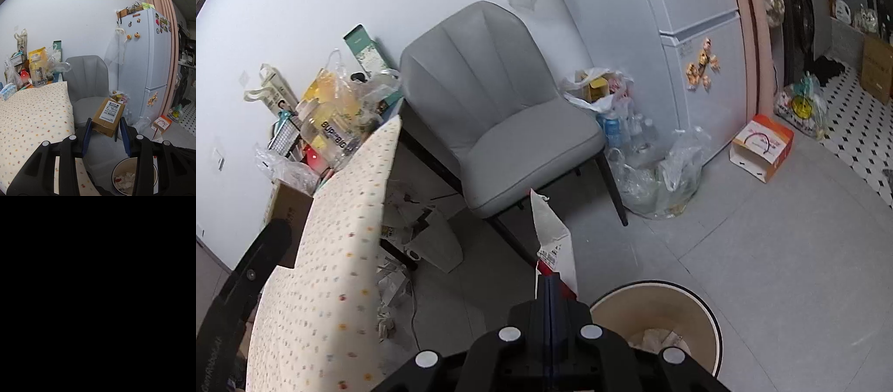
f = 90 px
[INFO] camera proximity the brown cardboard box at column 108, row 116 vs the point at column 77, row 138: The point at column 77, row 138
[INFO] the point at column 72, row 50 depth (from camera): 36 inches
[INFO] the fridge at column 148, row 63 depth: 29 inches
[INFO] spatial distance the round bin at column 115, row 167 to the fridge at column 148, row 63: 34 inches
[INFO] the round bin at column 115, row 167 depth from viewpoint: 15 inches
